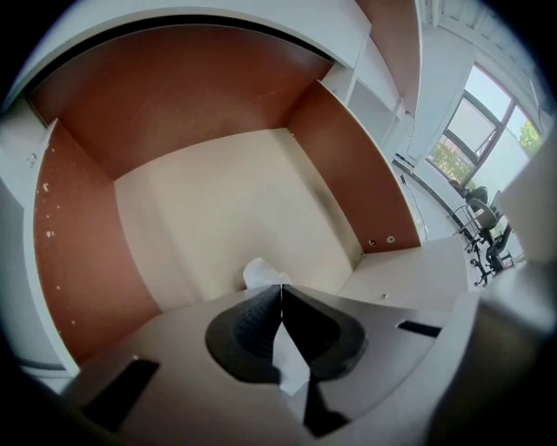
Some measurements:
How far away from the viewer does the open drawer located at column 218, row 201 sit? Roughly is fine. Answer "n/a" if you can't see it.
13 centimeters
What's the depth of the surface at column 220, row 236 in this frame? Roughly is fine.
13 centimeters
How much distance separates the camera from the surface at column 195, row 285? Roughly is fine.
11 centimeters
